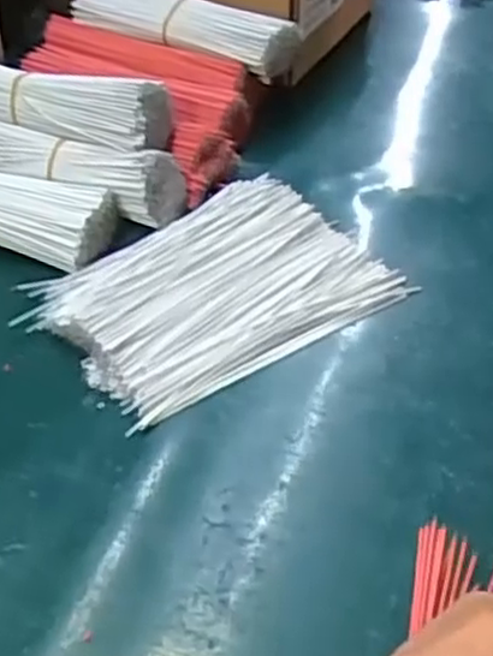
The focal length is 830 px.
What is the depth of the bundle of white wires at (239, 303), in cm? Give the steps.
Opposite edges: (10, 324), (417, 288)
Physical size ≈ 19.8 cm
Size in pixels = √((417 - 10)² + (324 - 288)²) = 409 px
Depth = focal length × physical size / size in pixels = 830 × 19.8 / 409 = 40.2 cm
